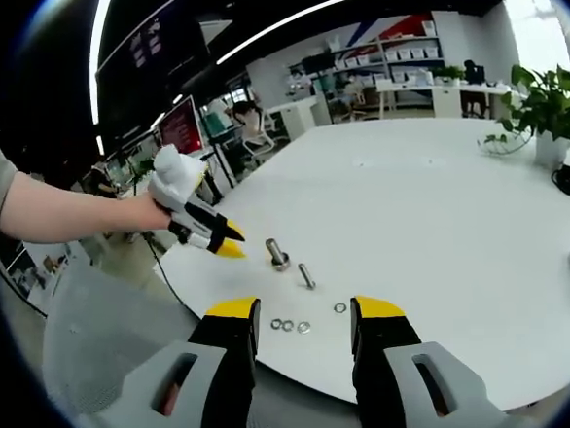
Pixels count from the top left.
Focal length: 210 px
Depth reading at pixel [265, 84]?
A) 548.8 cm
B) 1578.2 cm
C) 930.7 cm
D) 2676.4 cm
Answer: A
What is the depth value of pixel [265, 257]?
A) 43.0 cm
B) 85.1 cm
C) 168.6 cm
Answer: A
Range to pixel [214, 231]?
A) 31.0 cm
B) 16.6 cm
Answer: A
